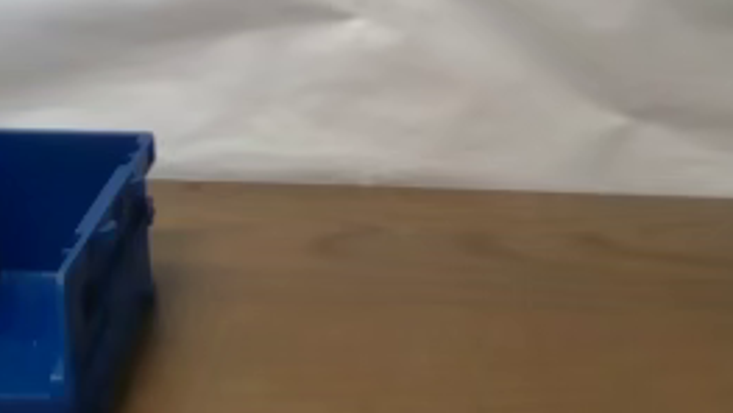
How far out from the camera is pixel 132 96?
0.593m

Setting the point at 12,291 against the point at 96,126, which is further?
the point at 96,126

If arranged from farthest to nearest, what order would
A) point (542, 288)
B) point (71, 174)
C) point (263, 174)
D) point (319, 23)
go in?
point (263, 174)
point (319, 23)
point (542, 288)
point (71, 174)

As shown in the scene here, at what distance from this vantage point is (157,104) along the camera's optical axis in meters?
0.596

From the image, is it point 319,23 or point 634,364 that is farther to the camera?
point 319,23

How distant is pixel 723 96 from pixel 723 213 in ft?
0.261

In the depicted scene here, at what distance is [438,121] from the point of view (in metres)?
0.610

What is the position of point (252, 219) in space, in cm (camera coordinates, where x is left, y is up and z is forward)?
(7.1, -0.9, 58.1)

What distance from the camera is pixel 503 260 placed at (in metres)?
0.543

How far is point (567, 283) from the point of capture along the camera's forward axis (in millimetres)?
521

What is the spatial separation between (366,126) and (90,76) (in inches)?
6.86

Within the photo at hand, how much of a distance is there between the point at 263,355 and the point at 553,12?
290mm

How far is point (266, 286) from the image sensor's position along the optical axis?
0.504 m

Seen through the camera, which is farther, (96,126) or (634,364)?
(96,126)

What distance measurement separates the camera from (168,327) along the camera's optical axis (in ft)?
1.517

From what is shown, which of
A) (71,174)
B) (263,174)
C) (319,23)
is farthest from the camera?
(263,174)

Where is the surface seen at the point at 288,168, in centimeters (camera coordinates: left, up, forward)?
(5.1, 2.4, 62.2)

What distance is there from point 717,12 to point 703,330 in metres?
0.221

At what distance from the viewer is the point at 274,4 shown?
0.568 m

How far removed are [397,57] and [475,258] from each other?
13.8 centimetres

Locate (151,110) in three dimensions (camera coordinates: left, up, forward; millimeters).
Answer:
(135, 60, 598)

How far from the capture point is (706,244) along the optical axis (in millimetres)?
576

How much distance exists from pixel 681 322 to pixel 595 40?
7.83 inches
